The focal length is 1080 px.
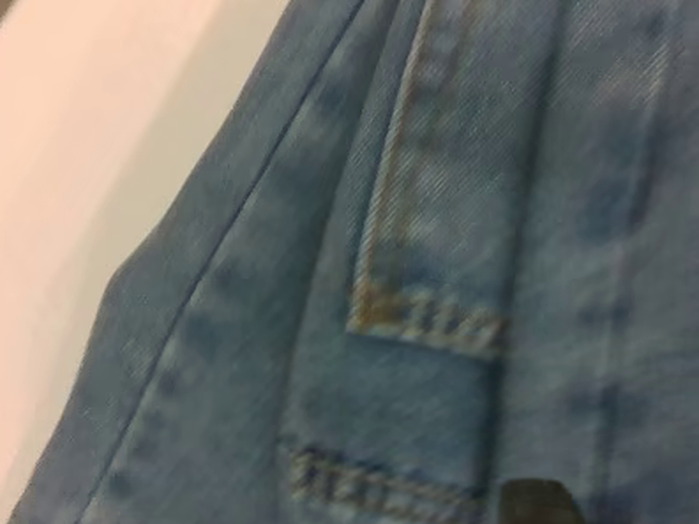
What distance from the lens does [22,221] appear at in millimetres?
301

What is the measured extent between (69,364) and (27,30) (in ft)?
0.30

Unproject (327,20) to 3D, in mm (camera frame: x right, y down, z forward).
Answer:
(-6, -61, 279)

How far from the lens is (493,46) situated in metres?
0.27

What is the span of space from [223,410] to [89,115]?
0.09 m

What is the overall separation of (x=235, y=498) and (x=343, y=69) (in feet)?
0.38

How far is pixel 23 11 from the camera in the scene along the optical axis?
30.1cm

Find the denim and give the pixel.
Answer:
(523, 237)

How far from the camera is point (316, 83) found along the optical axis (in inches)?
10.97

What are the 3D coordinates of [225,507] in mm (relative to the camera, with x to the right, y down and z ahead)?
(-33, 64, 280)

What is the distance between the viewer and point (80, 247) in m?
0.30

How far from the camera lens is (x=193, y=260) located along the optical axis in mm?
284

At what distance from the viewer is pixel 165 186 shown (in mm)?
293

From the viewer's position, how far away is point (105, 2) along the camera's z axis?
0.971ft

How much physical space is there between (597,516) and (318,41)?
137 millimetres
